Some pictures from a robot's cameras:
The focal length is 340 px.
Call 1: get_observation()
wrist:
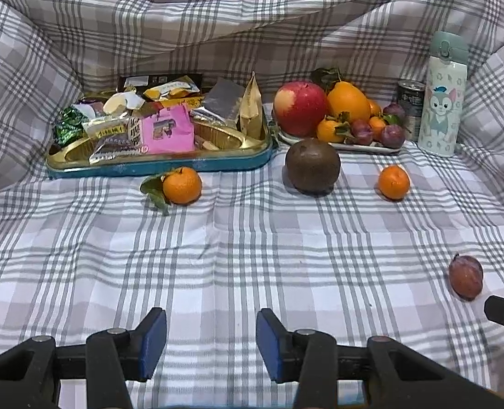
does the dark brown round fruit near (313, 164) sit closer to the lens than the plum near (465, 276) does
Nope.
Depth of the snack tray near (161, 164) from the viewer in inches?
16.1
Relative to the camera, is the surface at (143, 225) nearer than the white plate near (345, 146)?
Yep.
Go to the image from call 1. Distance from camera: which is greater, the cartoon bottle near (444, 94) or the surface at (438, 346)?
cartoon bottle near (444, 94)
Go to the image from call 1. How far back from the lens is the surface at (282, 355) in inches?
3.9
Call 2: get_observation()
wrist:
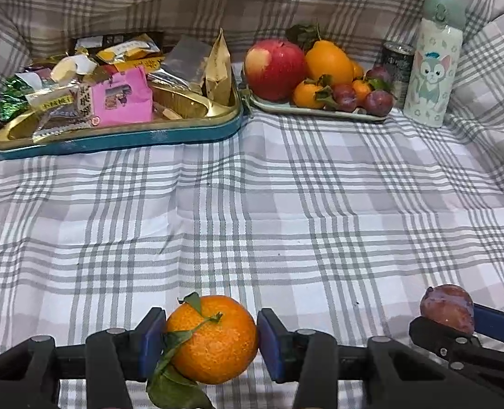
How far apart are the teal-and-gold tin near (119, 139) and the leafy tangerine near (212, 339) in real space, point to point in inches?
10.8
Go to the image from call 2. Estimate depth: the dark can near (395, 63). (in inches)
17.6
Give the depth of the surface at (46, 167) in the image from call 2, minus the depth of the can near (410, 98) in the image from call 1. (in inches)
-7.1
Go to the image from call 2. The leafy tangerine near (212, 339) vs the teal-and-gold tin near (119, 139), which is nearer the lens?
leafy tangerine
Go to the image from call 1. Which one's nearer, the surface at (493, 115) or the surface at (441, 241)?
surface at (441, 241)
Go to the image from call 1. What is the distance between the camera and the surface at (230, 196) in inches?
15.3
